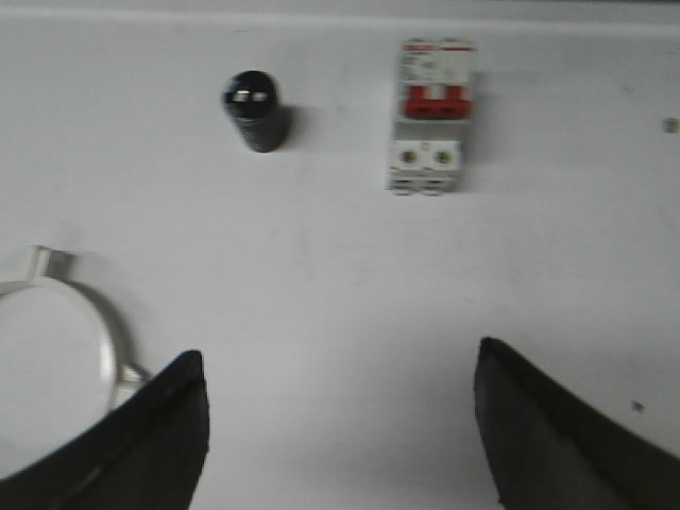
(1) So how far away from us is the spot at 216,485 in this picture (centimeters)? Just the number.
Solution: 28.5
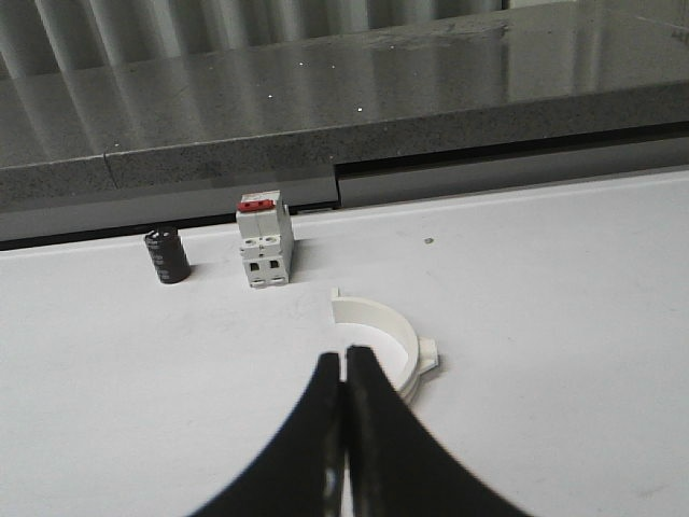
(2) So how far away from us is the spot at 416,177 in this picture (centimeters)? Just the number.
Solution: 57.4
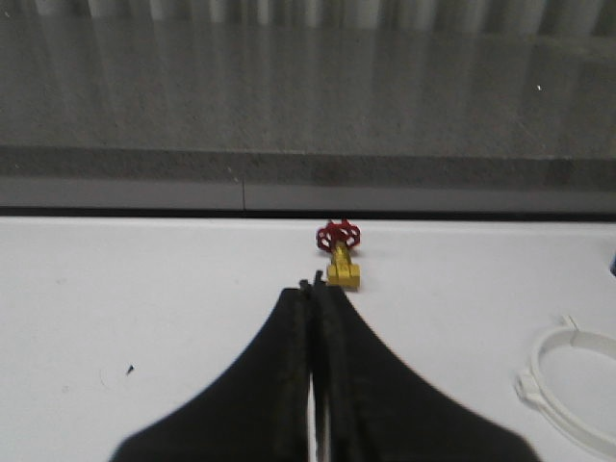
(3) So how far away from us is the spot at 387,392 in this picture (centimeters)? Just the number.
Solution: 7.3
